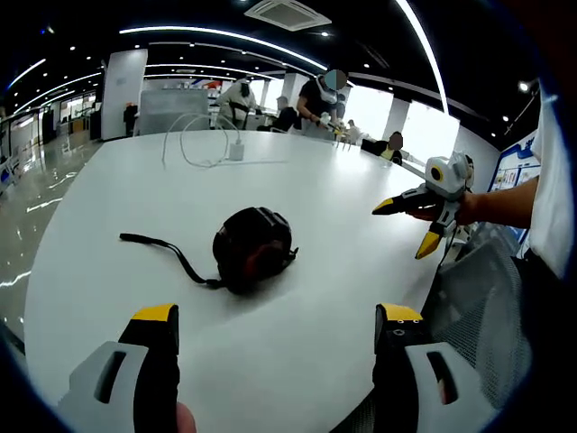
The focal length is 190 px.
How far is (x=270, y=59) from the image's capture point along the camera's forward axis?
413.1 centimetres

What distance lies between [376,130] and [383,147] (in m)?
3.730

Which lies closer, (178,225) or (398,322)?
(398,322)

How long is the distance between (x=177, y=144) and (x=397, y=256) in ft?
2.677

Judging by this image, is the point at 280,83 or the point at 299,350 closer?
the point at 299,350

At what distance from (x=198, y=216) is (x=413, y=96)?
236.93 inches

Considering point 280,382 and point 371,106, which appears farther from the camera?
point 371,106

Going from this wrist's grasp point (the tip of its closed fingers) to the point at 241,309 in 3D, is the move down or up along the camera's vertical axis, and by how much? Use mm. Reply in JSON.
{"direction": "down", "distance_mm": 38}

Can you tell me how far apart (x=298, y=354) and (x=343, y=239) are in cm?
23.0

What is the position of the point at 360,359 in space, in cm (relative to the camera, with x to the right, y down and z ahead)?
(8.4, 15.3, 15.5)

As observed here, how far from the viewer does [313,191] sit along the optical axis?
494 millimetres

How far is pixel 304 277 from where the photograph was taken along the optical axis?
0.805ft

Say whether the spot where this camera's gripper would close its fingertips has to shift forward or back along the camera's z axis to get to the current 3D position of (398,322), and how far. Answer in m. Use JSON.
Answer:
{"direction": "back", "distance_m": 0.037}

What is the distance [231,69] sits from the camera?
463.6 centimetres

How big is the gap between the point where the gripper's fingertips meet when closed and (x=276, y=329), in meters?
0.081

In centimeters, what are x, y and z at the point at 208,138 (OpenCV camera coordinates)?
(-35.2, -38.2, 79.5)

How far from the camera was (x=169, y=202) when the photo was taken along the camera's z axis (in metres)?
0.318

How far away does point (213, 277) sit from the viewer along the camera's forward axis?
8.37 inches

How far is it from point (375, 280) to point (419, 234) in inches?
11.49

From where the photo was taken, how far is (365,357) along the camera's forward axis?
0.516 feet

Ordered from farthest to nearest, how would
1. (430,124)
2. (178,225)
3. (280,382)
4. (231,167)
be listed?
(430,124) → (231,167) → (178,225) → (280,382)

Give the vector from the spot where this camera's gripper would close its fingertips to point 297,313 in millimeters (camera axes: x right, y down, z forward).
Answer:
(12, 47, 81)

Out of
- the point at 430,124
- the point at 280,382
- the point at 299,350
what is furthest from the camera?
the point at 430,124

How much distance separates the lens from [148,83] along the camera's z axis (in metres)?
3.583

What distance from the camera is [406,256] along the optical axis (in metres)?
0.331

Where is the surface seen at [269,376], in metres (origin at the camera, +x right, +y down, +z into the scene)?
(-0.013, 0.142, 0.129)

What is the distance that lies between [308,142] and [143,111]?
1099 mm
